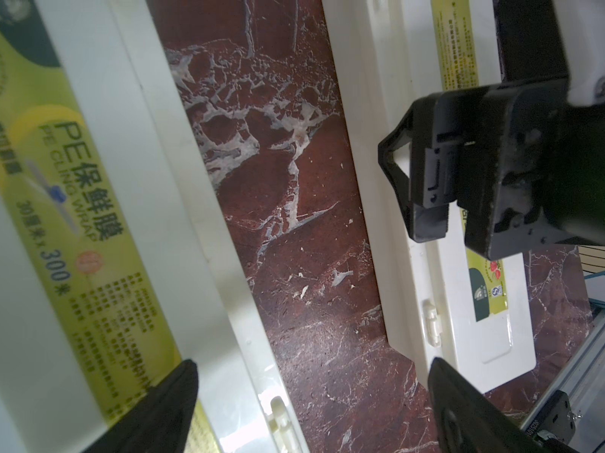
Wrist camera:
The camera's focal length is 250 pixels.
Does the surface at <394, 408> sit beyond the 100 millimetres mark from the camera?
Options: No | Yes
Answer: Yes
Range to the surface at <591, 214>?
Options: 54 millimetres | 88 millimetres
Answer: 88 millimetres
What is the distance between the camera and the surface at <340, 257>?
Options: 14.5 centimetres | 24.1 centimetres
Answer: 24.1 centimetres
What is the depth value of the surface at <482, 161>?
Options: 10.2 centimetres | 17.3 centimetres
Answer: 10.2 centimetres
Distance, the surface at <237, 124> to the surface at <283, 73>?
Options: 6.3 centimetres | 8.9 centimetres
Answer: 6.3 centimetres
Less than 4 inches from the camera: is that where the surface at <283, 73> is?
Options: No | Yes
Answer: No
